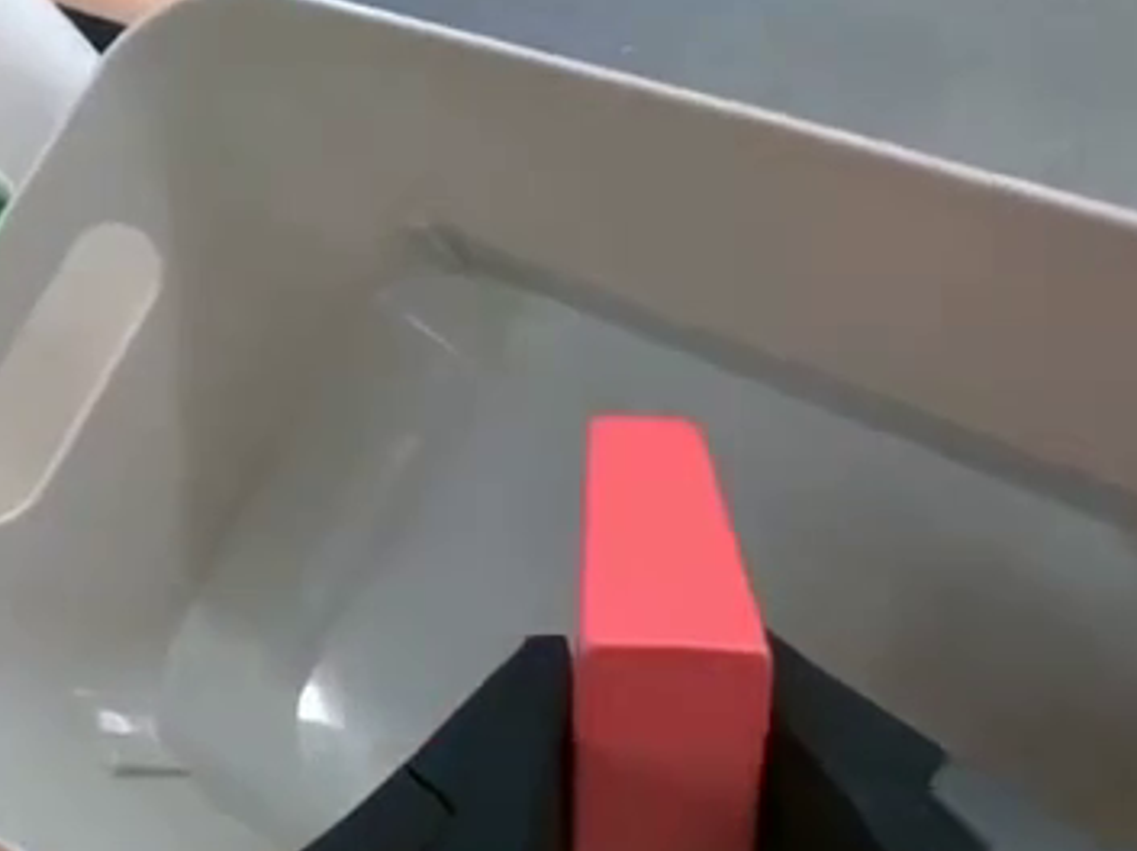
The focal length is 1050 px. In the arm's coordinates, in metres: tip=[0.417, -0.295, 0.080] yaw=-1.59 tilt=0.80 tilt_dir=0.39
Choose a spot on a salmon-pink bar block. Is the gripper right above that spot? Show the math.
Salmon-pink bar block: at (661, 639)
Spot straight below the gripper: (643, 675)
Error right in the image ≈ 0.009 m
Error up in the image ≈ -0.003 m
Image right, in the arm's axes = (cos(yaw), sin(yaw)) = (cos(-1.59), sin(-1.59)) = (-0.019, -1.000)
Image up, in the arm's axes = (-sin(yaw), cos(yaw)) = (1.000, -0.019)
Move = error right × image right + error up × image up = 0.009 × (-0.019, -1.000) + (-0.003) × (1.000, -0.019) = (-0.003, -0.009) m
Target = tip + move = (0.417, -0.295) + (-0.003, -0.009) = (0.414, -0.304) m
Length of the move = √((-0.003)² + (-0.009)²) = 0.009 m
Lined up (within 0.02 m)? 0.009 < 0.02, so yes
